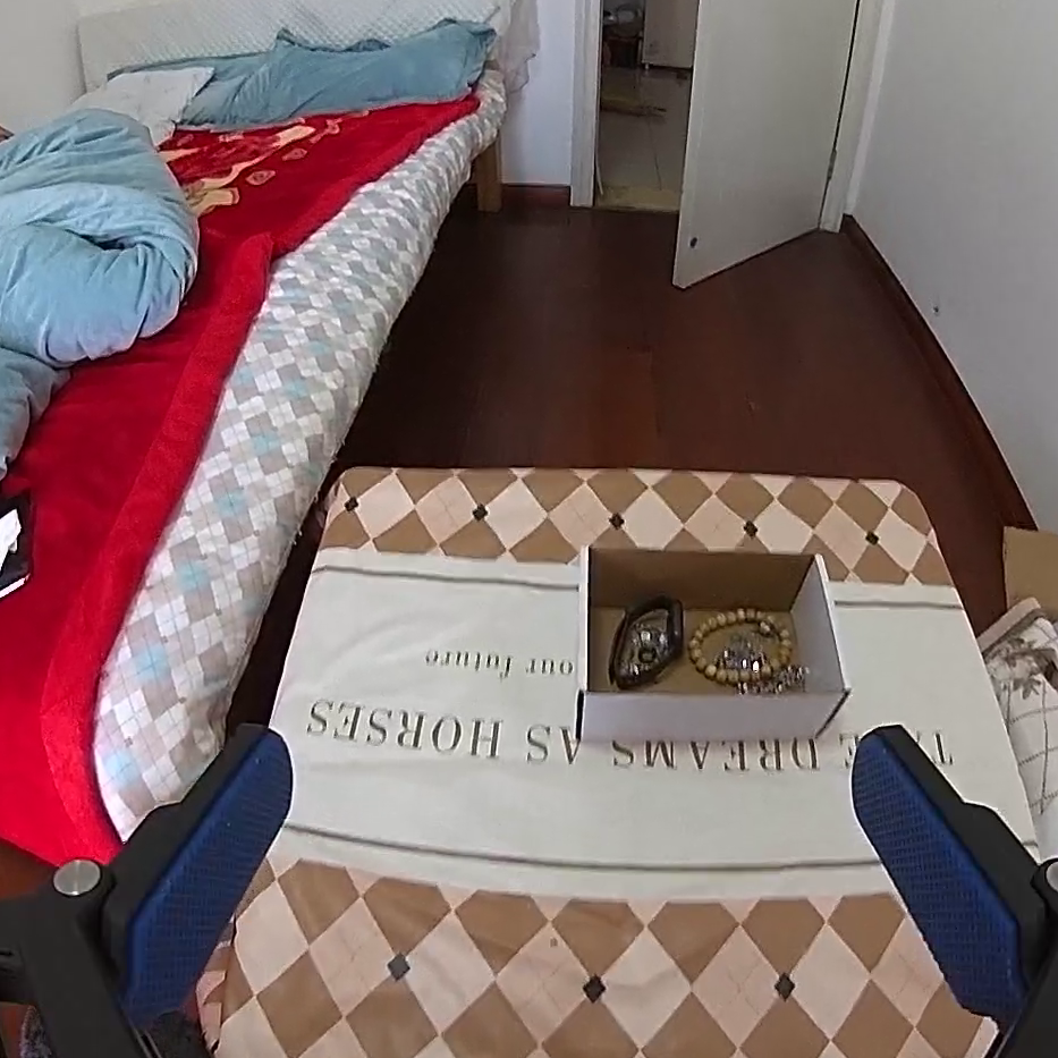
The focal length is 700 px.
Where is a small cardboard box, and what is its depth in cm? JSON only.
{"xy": [685, 707], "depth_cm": 43.9}
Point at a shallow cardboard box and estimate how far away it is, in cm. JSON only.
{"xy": [1050, 568], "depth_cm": 87.3}
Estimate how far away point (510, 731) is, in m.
0.484
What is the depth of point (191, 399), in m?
0.651
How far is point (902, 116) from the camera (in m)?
1.648
